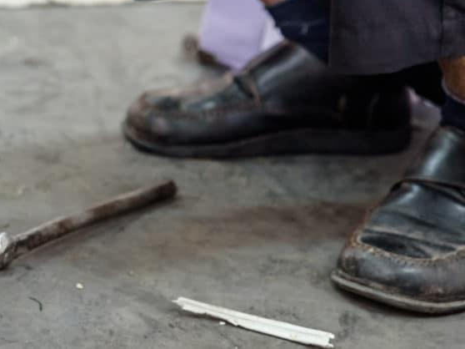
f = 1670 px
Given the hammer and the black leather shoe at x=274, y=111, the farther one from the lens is the black leather shoe.
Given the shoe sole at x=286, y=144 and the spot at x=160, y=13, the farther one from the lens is the spot at x=160, y=13.
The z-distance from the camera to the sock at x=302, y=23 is 1.6 metres.
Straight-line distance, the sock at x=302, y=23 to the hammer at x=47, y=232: 0.4 metres.
